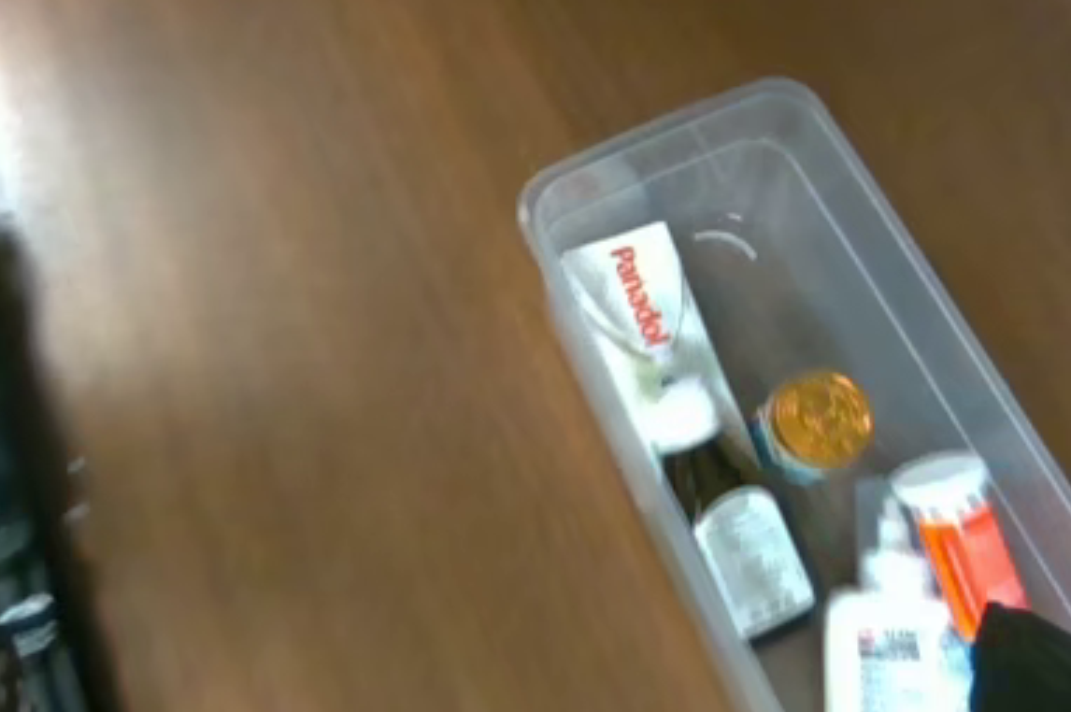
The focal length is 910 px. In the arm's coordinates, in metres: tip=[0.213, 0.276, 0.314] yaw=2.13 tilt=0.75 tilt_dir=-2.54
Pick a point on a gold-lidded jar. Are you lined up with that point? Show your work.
Gold-lidded jar: at (817, 424)
Going straight down, the gripper lands at: (497, 654)
Offset right in the picture: about 0.134 m
Offset up in the picture: about 0.092 m
Picture right, in the arm's axes = (cos(yaw), sin(yaw)) = (cos(2.13), sin(2.13)) = (-0.531, 0.848)
Picture up, in the arm's axes = (-sin(yaw), cos(yaw)) = (-0.848, -0.531)
Move = offset right * picture right + offset up * picture up = 0.134 * (-0.531, 0.848) + 0.092 * (-0.848, -0.531) = (-0.149, 0.065) m
New position = tip + move = (0.213, 0.276) + (-0.149, 0.065) = (0.064, 0.341) m
Length of the move = sqrt((-0.149)^2 + 0.065^2) = 0.163 m
Lined up (within 0.02 m)? 0.163 >= 0.02, so no
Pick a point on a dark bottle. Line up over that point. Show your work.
Dark bottle: at (730, 508)
Going straight down, the gripper lands at: (497, 654)
Offset right in the picture: about 0.094 m
Offset up in the picture: about 0.057 m
Picture right, in the arm's axes = (cos(yaw), sin(yaw)) = (cos(2.13), sin(2.13)) = (-0.531, 0.848)
Picture up, in the arm's axes = (-sin(yaw), cos(yaw)) = (-0.848, -0.531)
Move = offset right * picture right + offset up * picture up = 0.094 * (-0.531, 0.848) + 0.057 * (-0.848, -0.531) = (-0.098, 0.049) m
New position = tip + move = (0.213, 0.276) + (-0.098, 0.049) = (0.115, 0.325) m
Length of the move = sqrt((-0.098)^2 + 0.049^2) = 0.110 m
Lined up already (within 0.02 m)? 0.110 >= 0.02, so no
